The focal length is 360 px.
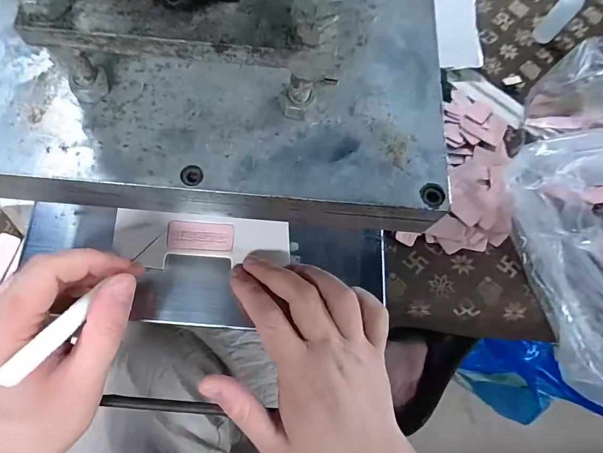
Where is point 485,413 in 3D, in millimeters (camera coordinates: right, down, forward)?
(539, 562, 1115)

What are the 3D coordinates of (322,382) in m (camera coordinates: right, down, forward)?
(0.012, 0.099, 0.225)

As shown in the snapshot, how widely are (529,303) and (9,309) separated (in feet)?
1.390

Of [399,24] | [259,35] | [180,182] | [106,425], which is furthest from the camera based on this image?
[106,425]

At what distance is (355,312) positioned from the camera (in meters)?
0.242

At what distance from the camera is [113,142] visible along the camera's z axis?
0.191 meters

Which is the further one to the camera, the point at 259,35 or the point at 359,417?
the point at 359,417

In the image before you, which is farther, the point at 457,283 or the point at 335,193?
the point at 457,283

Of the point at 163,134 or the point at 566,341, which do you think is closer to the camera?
the point at 163,134

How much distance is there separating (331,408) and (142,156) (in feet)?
0.611

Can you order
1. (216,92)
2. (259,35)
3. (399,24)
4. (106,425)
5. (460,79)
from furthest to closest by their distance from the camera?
(460,79)
(106,425)
(399,24)
(216,92)
(259,35)

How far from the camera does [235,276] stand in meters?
0.258

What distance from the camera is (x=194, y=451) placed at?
0.362 m

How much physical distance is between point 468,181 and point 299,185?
25.5cm

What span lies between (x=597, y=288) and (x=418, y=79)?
28.5 cm

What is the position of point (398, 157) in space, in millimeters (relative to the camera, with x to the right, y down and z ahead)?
(51, -36, 213)

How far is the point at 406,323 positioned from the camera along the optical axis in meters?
0.355

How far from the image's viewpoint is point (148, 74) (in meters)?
0.209

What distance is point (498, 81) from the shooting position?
0.476 meters

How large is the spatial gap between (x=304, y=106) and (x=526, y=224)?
0.917ft

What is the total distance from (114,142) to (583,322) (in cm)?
42.2

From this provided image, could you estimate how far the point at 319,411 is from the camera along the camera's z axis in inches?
8.66

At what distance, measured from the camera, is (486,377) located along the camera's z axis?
104.3cm
